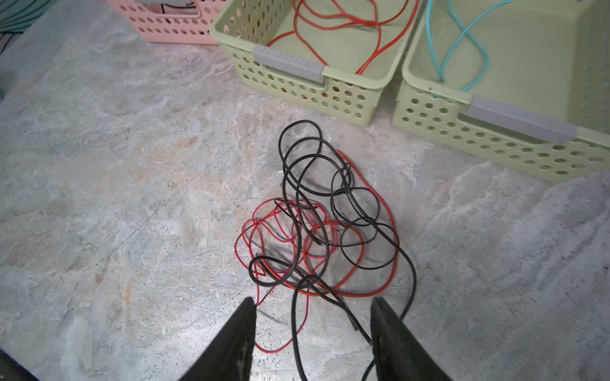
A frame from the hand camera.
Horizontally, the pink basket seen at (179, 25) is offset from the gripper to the left.
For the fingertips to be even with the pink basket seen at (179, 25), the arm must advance 0.33 m.
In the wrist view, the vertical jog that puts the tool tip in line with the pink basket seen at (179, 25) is 0.15 m up.
